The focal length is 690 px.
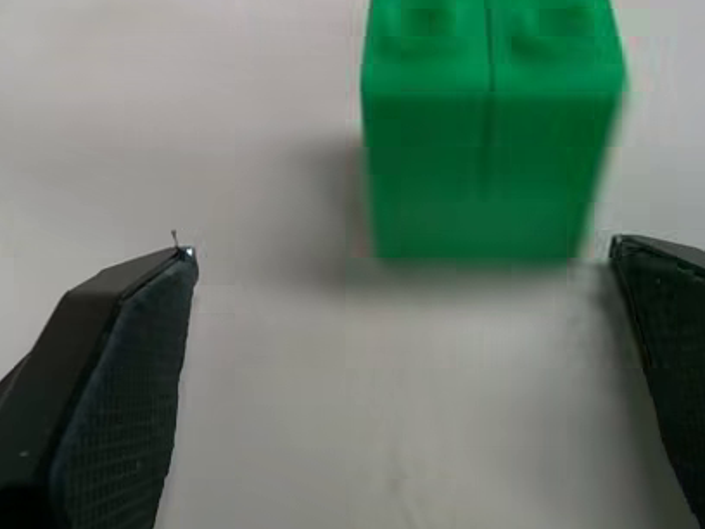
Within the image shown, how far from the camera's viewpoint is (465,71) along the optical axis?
0.268 feet

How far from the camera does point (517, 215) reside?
95mm

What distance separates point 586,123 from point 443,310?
0.04 metres

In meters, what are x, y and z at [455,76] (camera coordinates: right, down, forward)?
(0.012, -0.023, 0.081)

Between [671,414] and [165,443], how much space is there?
0.06 metres

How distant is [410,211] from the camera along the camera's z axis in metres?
0.10

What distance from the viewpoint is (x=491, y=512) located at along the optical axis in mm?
87

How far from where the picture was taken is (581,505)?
86mm

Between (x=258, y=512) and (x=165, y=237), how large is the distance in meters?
0.05

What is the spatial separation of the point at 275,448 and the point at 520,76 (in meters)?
0.06

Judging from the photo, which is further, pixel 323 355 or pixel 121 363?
pixel 323 355

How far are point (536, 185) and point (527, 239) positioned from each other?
12mm

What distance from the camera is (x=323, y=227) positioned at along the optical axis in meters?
0.11

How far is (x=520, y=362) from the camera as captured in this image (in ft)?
0.32

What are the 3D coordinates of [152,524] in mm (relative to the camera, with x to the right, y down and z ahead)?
(-24, 31, 83)

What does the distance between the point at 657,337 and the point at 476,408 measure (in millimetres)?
26

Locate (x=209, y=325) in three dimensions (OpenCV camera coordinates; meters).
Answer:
(-0.021, 0.009, 0.102)

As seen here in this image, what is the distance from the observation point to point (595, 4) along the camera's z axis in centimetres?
8.4

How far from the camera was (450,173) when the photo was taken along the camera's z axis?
9.0 cm
